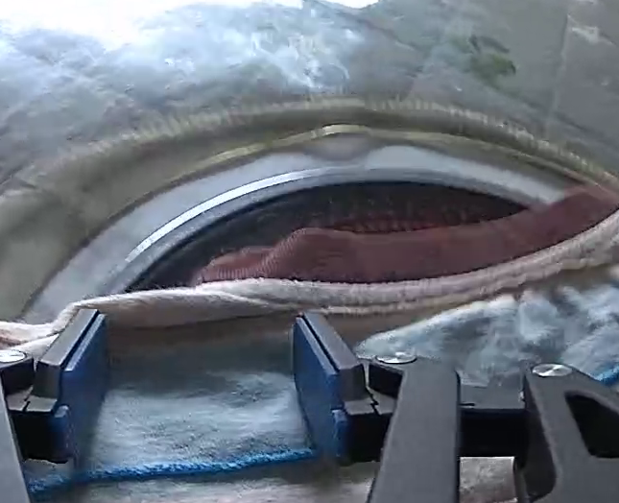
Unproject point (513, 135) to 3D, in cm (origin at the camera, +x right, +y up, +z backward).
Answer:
(8.4, 4.5, -28.4)

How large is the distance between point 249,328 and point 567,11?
0.302m

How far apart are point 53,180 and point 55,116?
0.031 metres

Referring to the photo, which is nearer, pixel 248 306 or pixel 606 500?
pixel 606 500

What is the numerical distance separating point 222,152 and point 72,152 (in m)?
0.050

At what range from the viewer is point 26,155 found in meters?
0.213

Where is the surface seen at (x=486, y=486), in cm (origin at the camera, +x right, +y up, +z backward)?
(4.2, -5.5, -15.9)

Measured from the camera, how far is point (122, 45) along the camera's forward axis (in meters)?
0.263

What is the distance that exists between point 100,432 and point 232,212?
0.090 metres

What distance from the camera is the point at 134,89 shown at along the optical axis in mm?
247

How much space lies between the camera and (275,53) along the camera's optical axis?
282 mm

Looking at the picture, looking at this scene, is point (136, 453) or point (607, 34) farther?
point (607, 34)

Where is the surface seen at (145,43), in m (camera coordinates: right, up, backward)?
(-0.063, 0.081, -0.266)

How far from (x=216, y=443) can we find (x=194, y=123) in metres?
0.124

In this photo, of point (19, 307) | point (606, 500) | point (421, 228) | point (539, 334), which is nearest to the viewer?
point (606, 500)

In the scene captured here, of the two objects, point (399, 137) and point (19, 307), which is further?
point (399, 137)

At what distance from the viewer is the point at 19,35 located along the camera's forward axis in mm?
253

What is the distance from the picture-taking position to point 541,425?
3.45 inches

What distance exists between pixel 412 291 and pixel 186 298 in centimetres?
6.5

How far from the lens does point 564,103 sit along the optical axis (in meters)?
0.311

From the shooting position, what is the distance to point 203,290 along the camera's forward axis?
0.177 meters

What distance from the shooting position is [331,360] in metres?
0.129

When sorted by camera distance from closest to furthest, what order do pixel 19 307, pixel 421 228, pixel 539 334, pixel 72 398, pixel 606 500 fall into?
pixel 606 500 < pixel 72 398 < pixel 19 307 < pixel 539 334 < pixel 421 228
